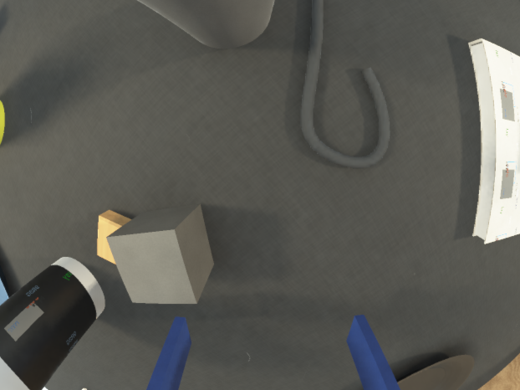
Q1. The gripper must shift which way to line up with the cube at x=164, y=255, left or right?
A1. In the photo, the cube at x=164, y=255 is found to the left of the gripper.

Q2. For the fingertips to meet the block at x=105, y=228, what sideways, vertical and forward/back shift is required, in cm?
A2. Expressed in the hand's own frame, the displacement to the block at x=105, y=228 is 10.3 cm to the left, 5.0 cm up and 2.6 cm forward.

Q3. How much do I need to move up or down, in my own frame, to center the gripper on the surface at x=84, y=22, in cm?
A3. In the tool frame, the up-or-down offset from the tool line to the surface at x=84, y=22 is 20.0 cm up.

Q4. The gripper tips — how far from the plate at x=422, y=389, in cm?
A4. Measured at the fingertips, my distance to the plate at x=422, y=389 is 27.2 cm.

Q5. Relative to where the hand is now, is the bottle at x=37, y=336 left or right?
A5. To line up with the bottle at x=37, y=336, the gripper must shift left.

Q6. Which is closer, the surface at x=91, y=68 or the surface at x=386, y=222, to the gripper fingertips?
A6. Out of the surface at x=91, y=68 and the surface at x=386, y=222, the TCP is closer to the surface at x=386, y=222.

